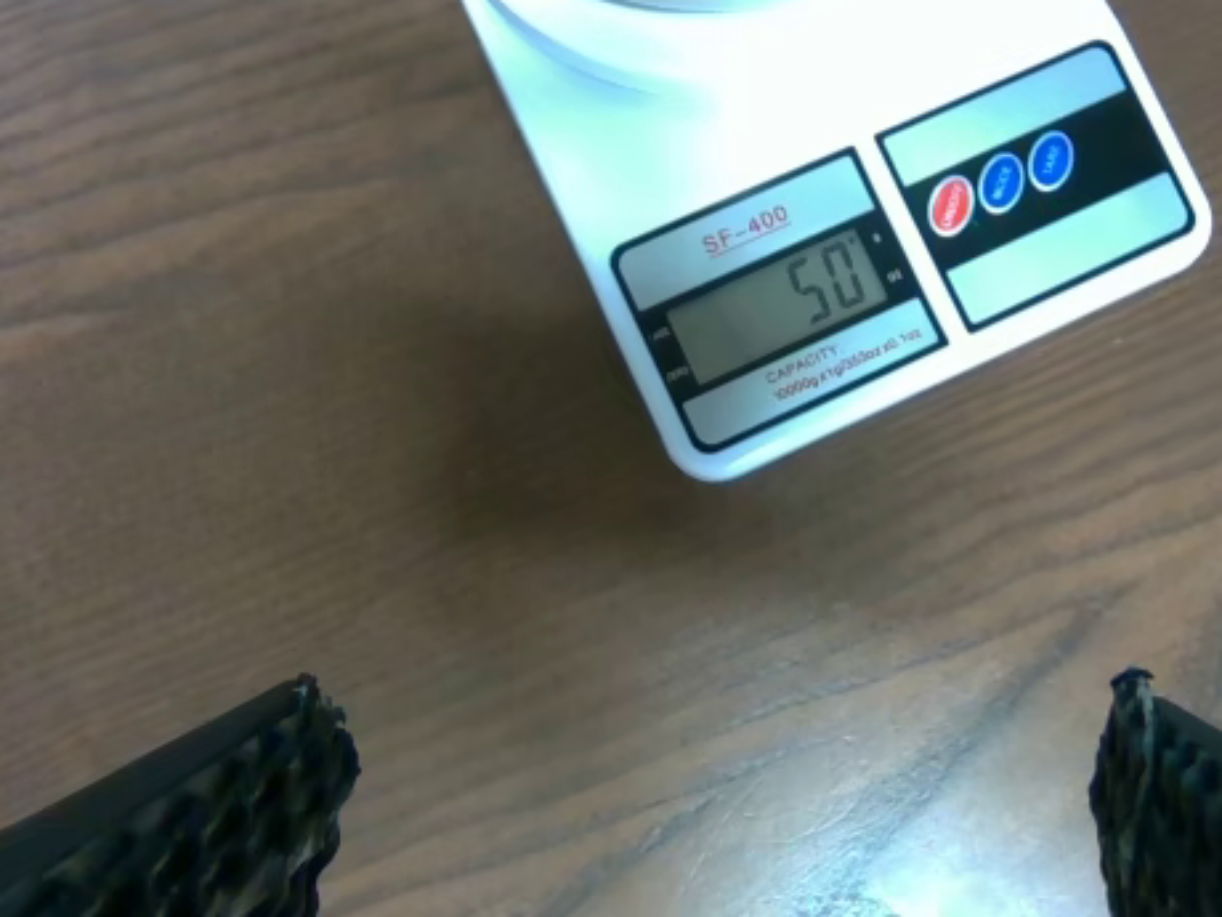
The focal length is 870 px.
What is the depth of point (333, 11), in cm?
24.6
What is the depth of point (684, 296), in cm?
21.0
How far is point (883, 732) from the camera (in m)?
0.209
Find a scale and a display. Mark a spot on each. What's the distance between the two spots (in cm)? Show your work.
Scale: at (856, 147), depth ≈ 21.6 cm
Display: at (814, 288), depth ≈ 21.2 cm
Difference across the image ≈ 3.8 cm
Depth difference = 21.6 - 21.2 = 0.4 cm
Straight-line distance = √(difference across the image² + depth difference²) = √(3.8² + 0.4²) = 3.8 cm
